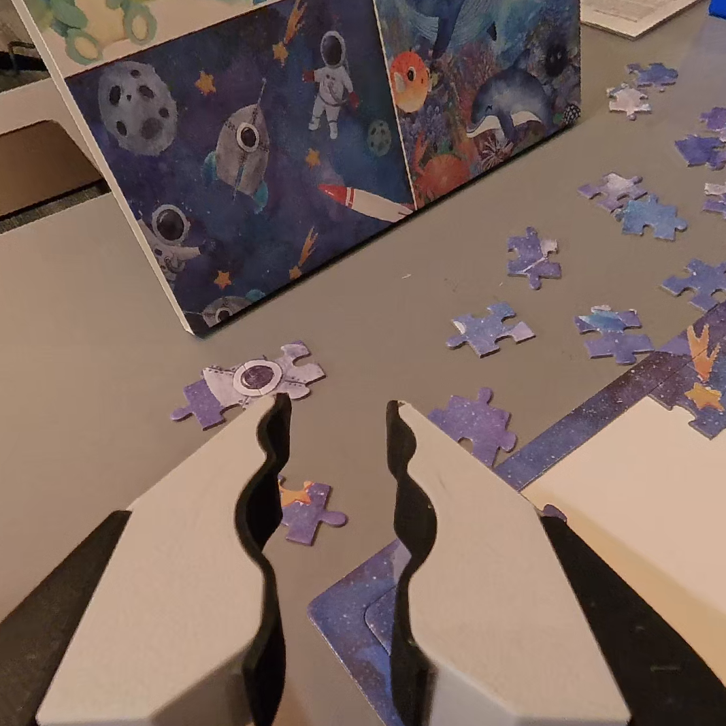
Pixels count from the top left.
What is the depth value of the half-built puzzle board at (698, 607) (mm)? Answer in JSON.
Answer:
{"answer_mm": 184}
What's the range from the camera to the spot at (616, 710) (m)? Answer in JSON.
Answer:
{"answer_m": 0.059}
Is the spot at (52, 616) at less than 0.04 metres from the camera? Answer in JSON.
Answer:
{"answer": false}
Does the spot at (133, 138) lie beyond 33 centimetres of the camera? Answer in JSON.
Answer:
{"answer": false}
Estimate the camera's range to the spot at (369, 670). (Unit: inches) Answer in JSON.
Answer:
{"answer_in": 6.7}
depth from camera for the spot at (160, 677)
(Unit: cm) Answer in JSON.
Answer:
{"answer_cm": 6.1}
